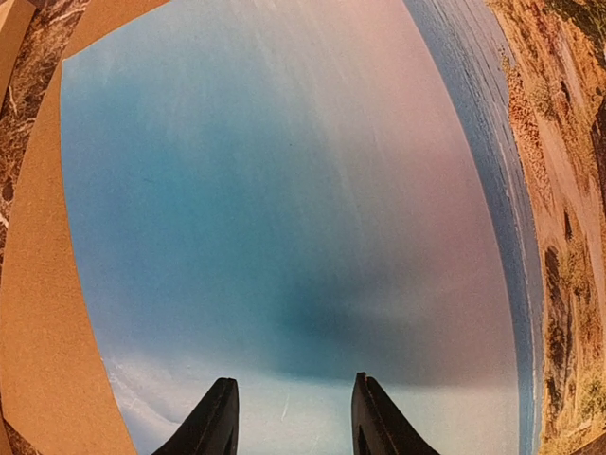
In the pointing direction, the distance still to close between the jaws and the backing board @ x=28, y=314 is 5 cm.
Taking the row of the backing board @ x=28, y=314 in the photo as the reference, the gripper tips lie below it.
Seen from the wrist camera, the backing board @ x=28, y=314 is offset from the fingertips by 17 cm left.
